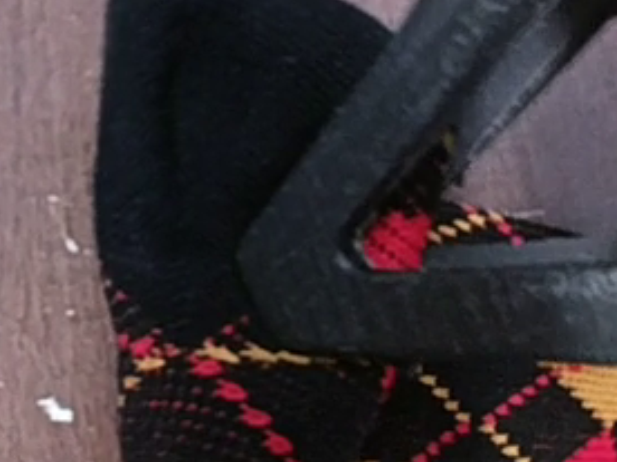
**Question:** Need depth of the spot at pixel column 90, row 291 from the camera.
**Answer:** Approx. 0.105 m

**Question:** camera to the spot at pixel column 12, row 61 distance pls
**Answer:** Approx. 0.105 m

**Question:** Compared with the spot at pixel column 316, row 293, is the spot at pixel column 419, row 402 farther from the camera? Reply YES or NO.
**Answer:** YES

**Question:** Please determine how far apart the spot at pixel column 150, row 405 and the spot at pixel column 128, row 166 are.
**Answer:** Approx. 0.029 m

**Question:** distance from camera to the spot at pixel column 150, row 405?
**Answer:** Approx. 0.086 m

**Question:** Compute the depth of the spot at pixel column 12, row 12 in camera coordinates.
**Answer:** Approx. 0.106 m

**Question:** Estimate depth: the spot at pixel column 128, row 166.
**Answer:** Approx. 0.091 m

